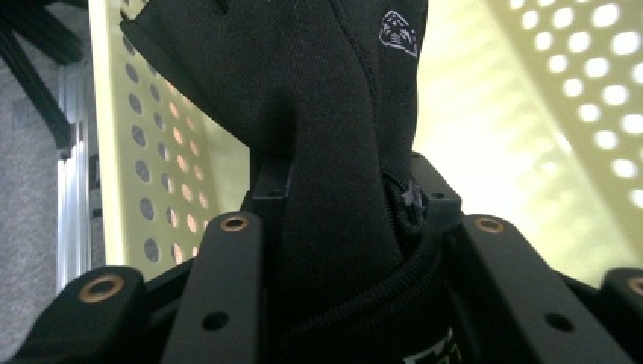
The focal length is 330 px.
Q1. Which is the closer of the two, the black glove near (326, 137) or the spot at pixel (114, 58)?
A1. The black glove near (326, 137)

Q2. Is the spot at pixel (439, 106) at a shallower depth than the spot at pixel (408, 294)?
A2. No

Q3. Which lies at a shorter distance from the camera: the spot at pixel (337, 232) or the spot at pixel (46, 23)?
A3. The spot at pixel (337, 232)

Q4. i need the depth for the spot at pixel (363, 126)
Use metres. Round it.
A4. About 0.08 metres

